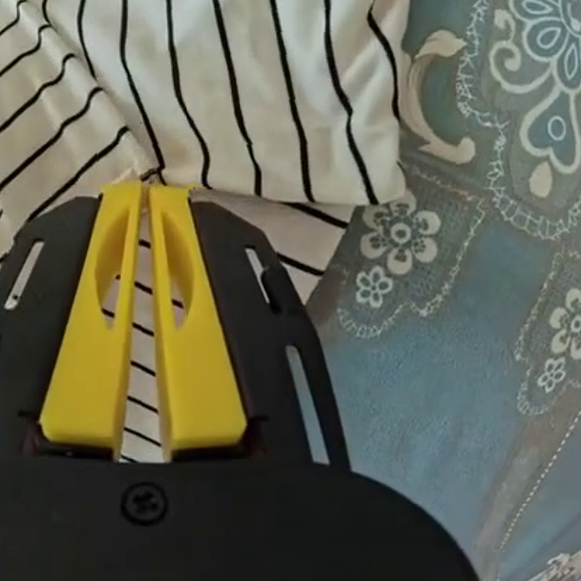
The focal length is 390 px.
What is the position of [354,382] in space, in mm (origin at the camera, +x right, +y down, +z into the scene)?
(33, 45, 200)

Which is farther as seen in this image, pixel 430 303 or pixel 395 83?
pixel 430 303

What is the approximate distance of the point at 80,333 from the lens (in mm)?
69

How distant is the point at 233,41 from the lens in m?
0.141

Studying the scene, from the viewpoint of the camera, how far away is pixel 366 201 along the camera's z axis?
149mm

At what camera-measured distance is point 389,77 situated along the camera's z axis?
13.5cm

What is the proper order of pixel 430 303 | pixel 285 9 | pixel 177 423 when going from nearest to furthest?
pixel 177 423, pixel 285 9, pixel 430 303

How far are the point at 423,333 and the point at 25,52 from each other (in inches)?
9.57

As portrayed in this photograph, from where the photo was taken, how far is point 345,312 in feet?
0.620

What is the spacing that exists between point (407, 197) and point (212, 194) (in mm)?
86

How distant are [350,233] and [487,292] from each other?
0.071 metres

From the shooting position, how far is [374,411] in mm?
204

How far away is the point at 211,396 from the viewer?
0.070 metres

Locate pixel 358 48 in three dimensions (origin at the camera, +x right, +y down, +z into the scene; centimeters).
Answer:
(3.2, -8.9, 13.6)

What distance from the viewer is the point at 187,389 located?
2.74 inches

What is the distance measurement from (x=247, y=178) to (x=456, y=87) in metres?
0.099

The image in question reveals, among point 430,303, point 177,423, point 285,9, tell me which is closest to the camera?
point 177,423

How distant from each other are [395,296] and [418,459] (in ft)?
0.318

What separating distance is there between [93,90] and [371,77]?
0.404ft

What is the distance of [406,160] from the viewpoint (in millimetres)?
164

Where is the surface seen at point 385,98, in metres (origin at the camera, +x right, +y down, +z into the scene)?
(0.039, -0.068, 0.139)

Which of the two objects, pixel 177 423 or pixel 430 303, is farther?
pixel 430 303

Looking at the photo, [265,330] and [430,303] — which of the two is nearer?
[265,330]
